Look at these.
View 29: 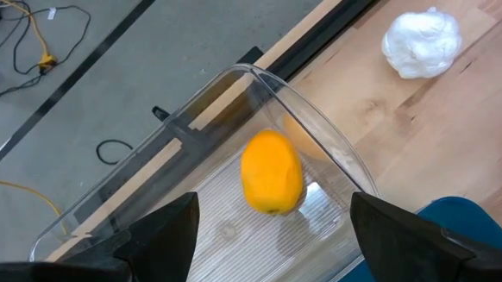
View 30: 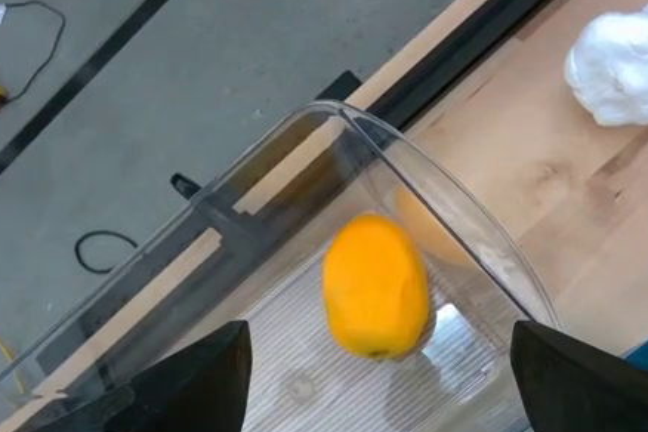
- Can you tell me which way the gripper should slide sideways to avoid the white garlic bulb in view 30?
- Left
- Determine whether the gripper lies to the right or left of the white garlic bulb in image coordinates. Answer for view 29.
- Left
